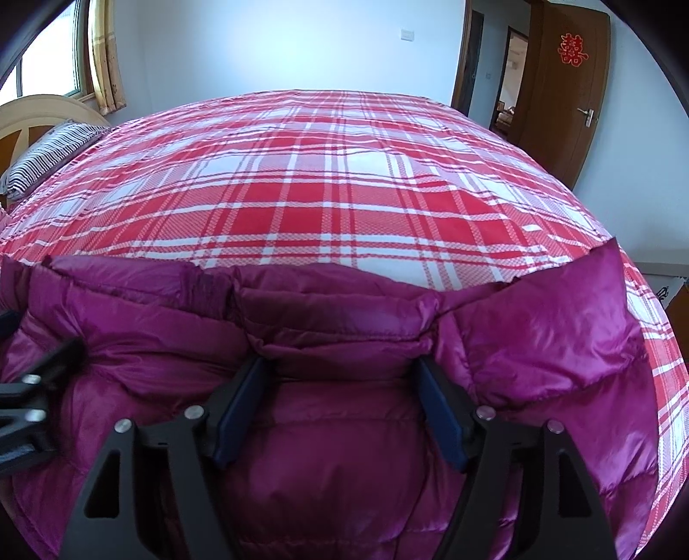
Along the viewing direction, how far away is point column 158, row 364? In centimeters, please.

9.4 centimeters

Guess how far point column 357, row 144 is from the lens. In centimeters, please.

30.0 centimeters

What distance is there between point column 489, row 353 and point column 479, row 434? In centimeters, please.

4.0 centimeters

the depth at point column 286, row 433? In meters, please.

0.090 meters

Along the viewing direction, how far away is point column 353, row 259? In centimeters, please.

17.1 centimeters

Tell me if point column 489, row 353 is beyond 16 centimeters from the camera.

nope

